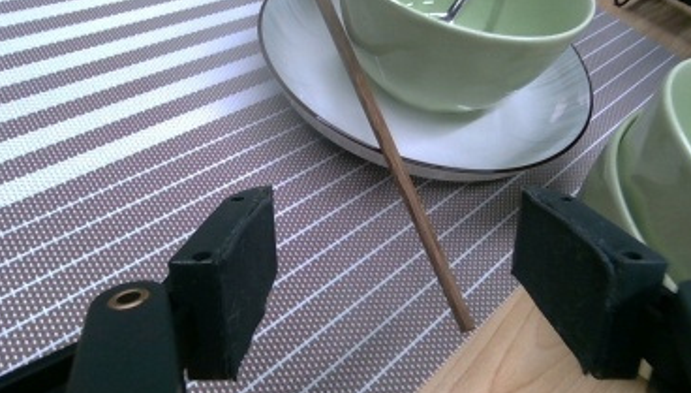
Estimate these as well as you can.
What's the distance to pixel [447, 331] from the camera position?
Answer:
0.161 m
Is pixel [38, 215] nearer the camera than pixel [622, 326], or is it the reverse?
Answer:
Pixel [622, 326]
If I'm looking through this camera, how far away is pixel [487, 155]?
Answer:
0.205 m
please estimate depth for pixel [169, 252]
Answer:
0.163 m
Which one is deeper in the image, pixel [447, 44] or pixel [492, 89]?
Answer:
Pixel [492, 89]
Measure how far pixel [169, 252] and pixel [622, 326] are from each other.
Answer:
0.150 m
